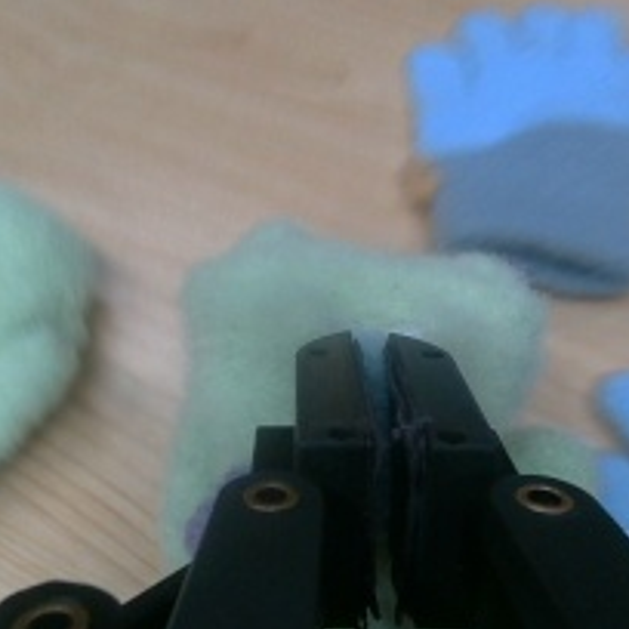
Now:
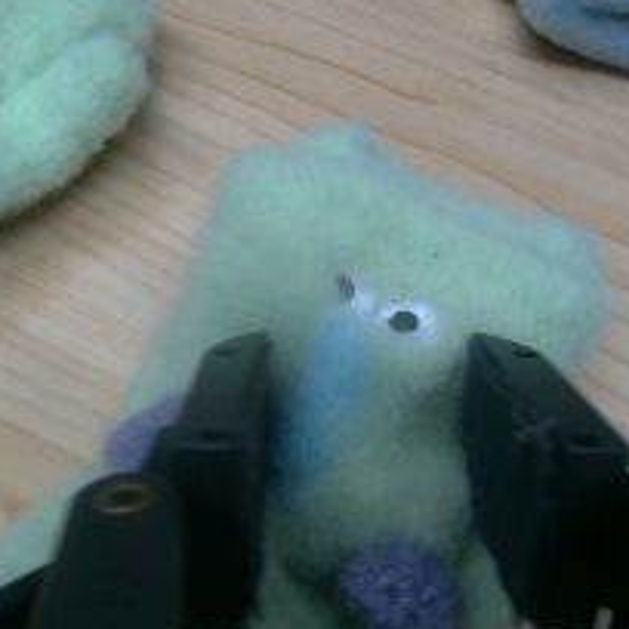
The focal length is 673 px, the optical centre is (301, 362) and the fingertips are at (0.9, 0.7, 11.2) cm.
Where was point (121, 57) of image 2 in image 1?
[52, 347]
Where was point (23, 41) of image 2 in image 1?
out of view
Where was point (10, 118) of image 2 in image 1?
out of view
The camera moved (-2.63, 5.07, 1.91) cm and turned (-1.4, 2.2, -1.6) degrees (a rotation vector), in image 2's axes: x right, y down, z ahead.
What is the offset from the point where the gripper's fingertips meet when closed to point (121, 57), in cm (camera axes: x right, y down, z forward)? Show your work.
Match in image 1: (52, 347)
Lens distortion: small
With the camera's turn undone = (52, 347) rotated by (1.4, -2.2, 1.6) degrees = (23, 323)
Shift in y = 323 - 57 = 266 px
Pixels from centre = 323 - 362 = -39 px
Depth = (focal length · move down - pixels from centre · move ahead) / shift = (673 · 5.07 - (-39) · 1.91) / 266 = (3412.11 - (-74.49)) / 266 = 3486.6 / 266 = 13.1 cm
Right of the camera = (x - centre x) · depth / focal length = (121 - 301) · 13.1 / 673 = -3.5 cm
Down from the camera = (y - centre y) · depth / focal length = (57 - 362) · 13.1 / 673 = -5.9 cm
Offset = (right, down, depth) - fingertips = (-3.5, -5.9, 13.1) - (0.9, 0.7, 11.2) = (-4.4, -6.6, 1.9) cm
Would the fingertips close on that exact spot? no
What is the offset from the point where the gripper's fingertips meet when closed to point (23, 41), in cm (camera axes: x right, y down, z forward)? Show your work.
Match in image 1: out of view, so can't triangulate
Depth by eye ≈ 13.2 cm
Right of the camera = (x - centre x) · depth / focal length = (23 - 301) · 13.2 / 673 = -5.5 cm
Down from the camera = (y - centre y) · depth / focal length = (41 - 362) · 13.2 / 673 = -6.3 cm
Offset = (right, down, depth) - fingertips = (-5.5, -6.3, 13.2) - (0.9, 0.7, 11.2) = (-6.4, -7.0, 2.0) cm
Would the fingertips close on that exact spot? no
